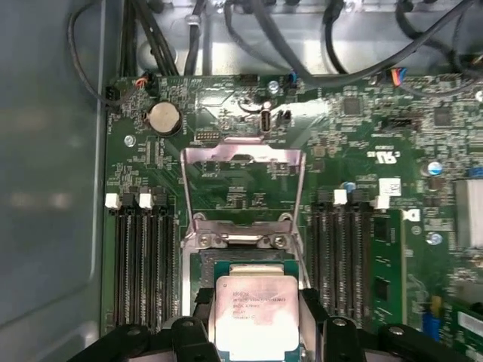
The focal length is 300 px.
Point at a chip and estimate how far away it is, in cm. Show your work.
Position in the image: (441, 113)
Endpoints: (442, 107), (442, 126)
Size in the image = 126 - 107 = 19 px
True size ≈ 1.2 cm
Distance from the camera = focal length × true size / size in the image = 300 × 1.2 / 19 = 18.9 cm
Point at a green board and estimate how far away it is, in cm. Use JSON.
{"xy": [370, 136], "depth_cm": 19.3}
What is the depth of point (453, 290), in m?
0.18
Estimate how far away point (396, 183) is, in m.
0.19
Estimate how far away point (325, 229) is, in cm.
18.7
